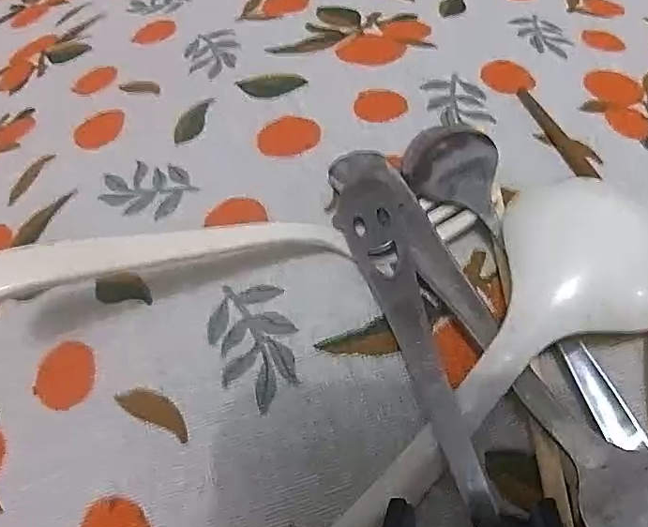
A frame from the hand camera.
closer to camera (the long white spoon at (136,260) vs the spot at (545,517)) ... The spot at (545,517)
closer to camera (the spot at (283,333) vs the spot at (339,505)) ... The spot at (339,505)
closer to camera (the spot at (195,444) vs the spot at (40,167)) ... The spot at (195,444)
closer to camera (the spot at (505,417) vs the spot at (374,60)) ... The spot at (505,417)
